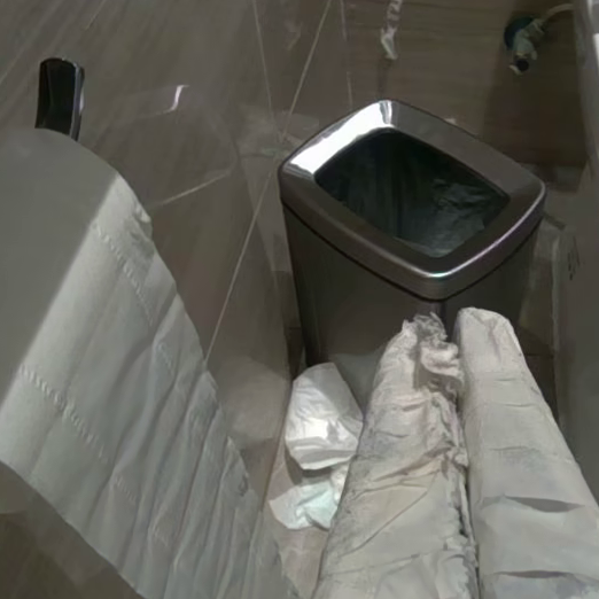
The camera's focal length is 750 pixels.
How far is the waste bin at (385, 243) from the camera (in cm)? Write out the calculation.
Physical span: about 25.6 cm
Opposite edges: (297, 293), (522, 167)
Apparent span = sqrt((522 - 297)^2 + (293 - 167)^2) = 258 px
Distance from the camera = focal length * physical span / apparent span = 750 * 25.6 / 258 = 74.4 cm
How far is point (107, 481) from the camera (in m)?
0.239
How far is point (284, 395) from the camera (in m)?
0.884
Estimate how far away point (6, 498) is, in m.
0.207
